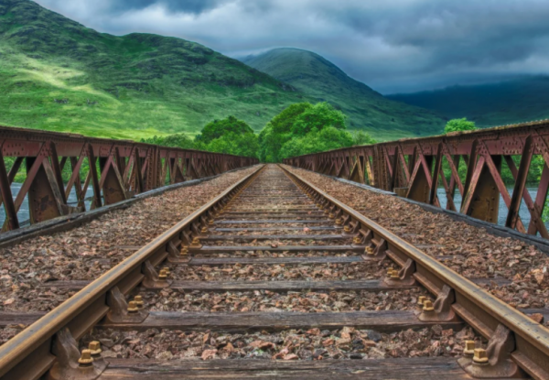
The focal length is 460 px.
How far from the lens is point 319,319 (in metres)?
3.16

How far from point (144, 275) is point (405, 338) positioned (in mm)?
2332

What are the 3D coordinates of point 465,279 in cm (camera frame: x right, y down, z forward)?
(142, 67, 345)

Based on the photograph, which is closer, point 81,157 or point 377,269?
point 377,269

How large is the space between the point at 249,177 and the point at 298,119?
5954 cm

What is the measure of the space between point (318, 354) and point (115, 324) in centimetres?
137

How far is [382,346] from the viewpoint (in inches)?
111

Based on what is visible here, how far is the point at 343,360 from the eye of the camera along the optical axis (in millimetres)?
2555

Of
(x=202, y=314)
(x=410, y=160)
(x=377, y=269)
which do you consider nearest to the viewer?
(x=202, y=314)

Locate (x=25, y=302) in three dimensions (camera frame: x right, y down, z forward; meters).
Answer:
(-1.96, 0.89, 3.63)

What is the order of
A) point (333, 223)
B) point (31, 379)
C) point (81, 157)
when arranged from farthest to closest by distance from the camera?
point (81, 157) → point (333, 223) → point (31, 379)

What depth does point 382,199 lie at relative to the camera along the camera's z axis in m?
11.7

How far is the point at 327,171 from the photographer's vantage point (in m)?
26.3

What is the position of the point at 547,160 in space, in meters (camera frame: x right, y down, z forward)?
(3.42, -0.37, 5.79)

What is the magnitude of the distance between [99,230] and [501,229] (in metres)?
5.88

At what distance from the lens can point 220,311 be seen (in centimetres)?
336

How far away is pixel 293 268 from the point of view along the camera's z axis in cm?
470

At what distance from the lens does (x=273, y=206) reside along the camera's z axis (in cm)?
1032

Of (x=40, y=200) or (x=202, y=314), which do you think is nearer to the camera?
(x=202, y=314)

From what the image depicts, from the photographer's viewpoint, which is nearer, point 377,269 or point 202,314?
point 202,314

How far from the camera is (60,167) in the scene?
8.84 metres

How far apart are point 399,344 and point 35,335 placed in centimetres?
205

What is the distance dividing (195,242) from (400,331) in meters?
3.26
